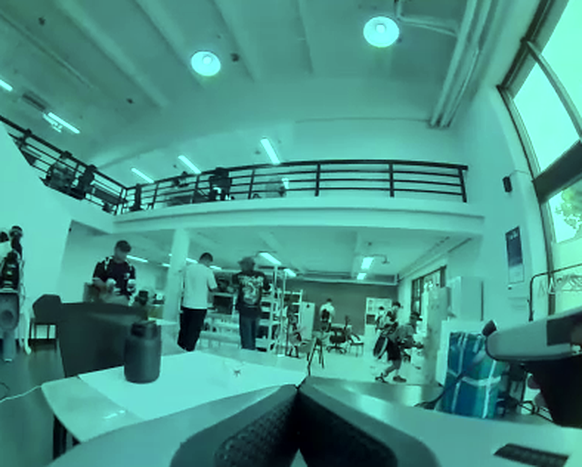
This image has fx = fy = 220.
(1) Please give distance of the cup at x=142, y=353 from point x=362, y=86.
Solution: 548 cm
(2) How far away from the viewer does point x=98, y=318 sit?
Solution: 70 cm
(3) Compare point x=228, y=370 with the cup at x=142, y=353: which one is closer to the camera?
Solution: the cup at x=142, y=353
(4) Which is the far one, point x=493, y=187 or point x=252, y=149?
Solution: point x=252, y=149
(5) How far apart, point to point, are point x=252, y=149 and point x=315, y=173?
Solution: 319 cm
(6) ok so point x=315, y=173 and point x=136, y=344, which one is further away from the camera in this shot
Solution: point x=315, y=173
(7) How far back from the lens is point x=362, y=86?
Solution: 431 cm
